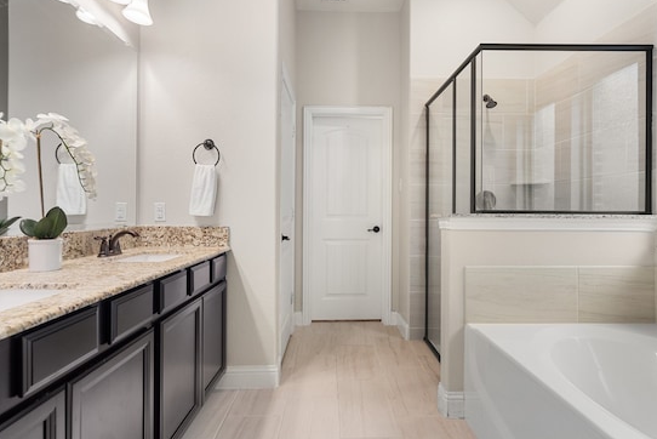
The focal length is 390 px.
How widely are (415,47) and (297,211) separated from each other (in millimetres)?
1736

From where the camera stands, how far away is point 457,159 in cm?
247

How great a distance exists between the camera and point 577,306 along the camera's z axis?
6.50ft

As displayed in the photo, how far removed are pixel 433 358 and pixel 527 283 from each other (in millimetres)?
1155

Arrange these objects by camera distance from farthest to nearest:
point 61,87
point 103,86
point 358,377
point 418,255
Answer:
point 418,255
point 358,377
point 103,86
point 61,87

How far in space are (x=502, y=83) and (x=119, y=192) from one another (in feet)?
7.48

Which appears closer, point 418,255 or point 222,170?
point 222,170

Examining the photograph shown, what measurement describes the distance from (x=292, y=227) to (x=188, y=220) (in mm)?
1148

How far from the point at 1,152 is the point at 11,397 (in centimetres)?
94

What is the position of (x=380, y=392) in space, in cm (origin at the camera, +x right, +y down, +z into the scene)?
(31, 102, 237)

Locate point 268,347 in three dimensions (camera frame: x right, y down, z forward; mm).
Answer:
(-360, 771, 2434)

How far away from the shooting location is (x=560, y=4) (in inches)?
109

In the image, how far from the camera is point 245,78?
238cm

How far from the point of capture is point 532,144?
7.59ft

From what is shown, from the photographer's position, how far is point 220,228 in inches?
94.0

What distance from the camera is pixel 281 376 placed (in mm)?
2601

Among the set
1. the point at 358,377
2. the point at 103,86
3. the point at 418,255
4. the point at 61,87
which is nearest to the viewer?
the point at 61,87

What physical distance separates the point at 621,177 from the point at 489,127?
2.42 feet

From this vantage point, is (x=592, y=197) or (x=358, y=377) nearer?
(x=592, y=197)

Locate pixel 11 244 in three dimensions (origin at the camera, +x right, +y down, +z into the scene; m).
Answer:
(-1.16, 0.09, 1.49)

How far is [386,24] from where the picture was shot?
3615 millimetres

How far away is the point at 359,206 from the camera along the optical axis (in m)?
3.72
